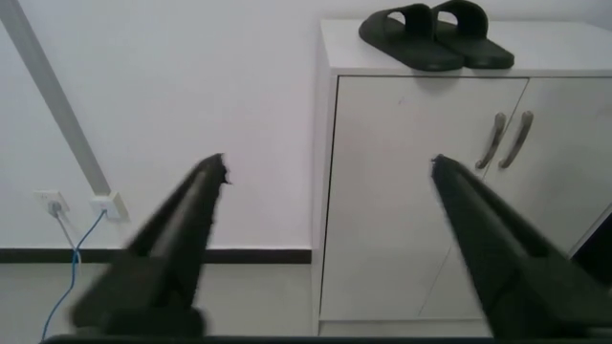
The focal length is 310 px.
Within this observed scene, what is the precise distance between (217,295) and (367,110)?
2.297 ft

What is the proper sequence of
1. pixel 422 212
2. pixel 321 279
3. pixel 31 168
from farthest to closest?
pixel 31 168 → pixel 321 279 → pixel 422 212

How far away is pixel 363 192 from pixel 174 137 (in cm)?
43.2

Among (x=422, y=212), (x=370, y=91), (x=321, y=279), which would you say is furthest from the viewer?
(x=321, y=279)

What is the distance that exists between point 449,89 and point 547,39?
248 millimetres

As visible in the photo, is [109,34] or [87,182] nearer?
[109,34]

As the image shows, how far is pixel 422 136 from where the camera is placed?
1.274ft

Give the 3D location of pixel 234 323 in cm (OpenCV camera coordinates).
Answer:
(-17.4, 38.5, 79.5)

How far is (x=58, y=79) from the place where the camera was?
0.587m

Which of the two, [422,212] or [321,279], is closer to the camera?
[422,212]

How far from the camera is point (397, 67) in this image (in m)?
0.333

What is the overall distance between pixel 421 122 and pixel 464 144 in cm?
7.4

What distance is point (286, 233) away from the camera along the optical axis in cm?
85.4

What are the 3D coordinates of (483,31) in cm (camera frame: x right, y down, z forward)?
(23.3, -18.4, 39.6)

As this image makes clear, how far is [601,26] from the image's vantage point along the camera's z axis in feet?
1.868

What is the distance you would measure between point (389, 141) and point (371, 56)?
0.105 m

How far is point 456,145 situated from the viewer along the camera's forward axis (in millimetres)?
401

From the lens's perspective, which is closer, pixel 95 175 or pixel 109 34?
pixel 109 34

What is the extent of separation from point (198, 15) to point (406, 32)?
34.8 centimetres

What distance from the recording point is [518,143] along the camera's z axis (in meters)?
0.394

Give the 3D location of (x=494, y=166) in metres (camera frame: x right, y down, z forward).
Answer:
(0.266, -0.009, 0.426)

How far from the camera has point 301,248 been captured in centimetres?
88.5

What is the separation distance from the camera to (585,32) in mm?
512
